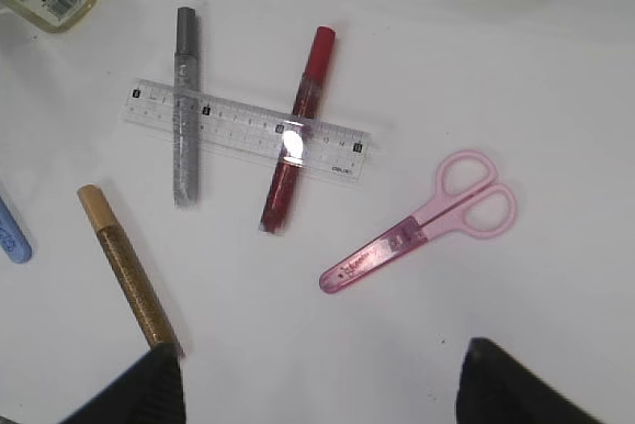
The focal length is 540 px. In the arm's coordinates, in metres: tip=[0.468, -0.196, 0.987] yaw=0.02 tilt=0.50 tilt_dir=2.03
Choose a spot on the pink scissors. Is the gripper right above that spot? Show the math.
Pink scissors: at (441, 216)
Going straight down, the gripper lands at: (388, 292)
Error right in the image: about 0.031 m
Error up in the image: about 0.044 m
Image right, in the arm's axes = (cos(yaw), sin(yaw)) = (cos(0.02), sin(0.02)) = (1.000, 0.020)
Image up, in the arm's axes = (-sin(yaw), cos(yaw)) = (-0.020, 1.000)
Move = error right * image right + error up * image up = 0.031 * (1.000, 0.020) + 0.044 * (-0.020, 1.000) = (0.030, 0.045) m
Goal = tip + move = (0.468, -0.196) + (0.030, 0.045) = (0.498, -0.151) m
Length of the move = sqrt(0.030^2 + 0.045^2) = 0.054 m
Lined up (within 0.02 m)? 0.054 >= 0.02, so no
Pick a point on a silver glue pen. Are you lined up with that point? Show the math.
Silver glue pen: at (186, 32)
Going straight down, the gripper lands at: (388, 292)
Error right in the image: about -0.128 m
Error up in the image: about 0.167 m
Image right, in the arm's axes = (cos(yaw), sin(yaw)) = (cos(0.02), sin(0.02)) = (1.000, 0.020)
Image up, in the arm's axes = (-sin(yaw), cos(yaw)) = (-0.020, 1.000)
Move = error right * image right + error up * image up = -0.128 * (1.000, 0.020) + 0.167 * (-0.020, 1.000) = (-0.131, 0.164) m
Goal = tip + move = (0.468, -0.196) + (-0.131, 0.164) = (0.337, -0.032) m
Length of the move = sqrt((-0.131)^2 + 0.164^2) = 0.210 m
Lined up (within 0.02 m)? 0.210 >= 0.02, so no
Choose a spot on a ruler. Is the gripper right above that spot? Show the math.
Ruler: at (328, 148)
Going straight down, the gripper lands at: (388, 292)
Error right in the image: about -0.034 m
Error up in the image: about 0.086 m
Image right, in the arm's axes = (cos(yaw), sin(yaw)) = (cos(0.02), sin(0.02)) = (1.000, 0.020)
Image up, in the arm's axes = (-sin(yaw), cos(yaw)) = (-0.020, 1.000)
Move = error right * image right + error up * image up = -0.034 * (1.000, 0.020) + 0.086 * (-0.020, 1.000) = (-0.036, 0.085) m
Goal = tip + move = (0.468, -0.196) + (-0.036, 0.085) = (0.432, -0.111) m
Length of the move = sqrt((-0.036)^2 + 0.085^2) = 0.092 m
Lined up (within 0.02 m)? 0.092 >= 0.02, so no
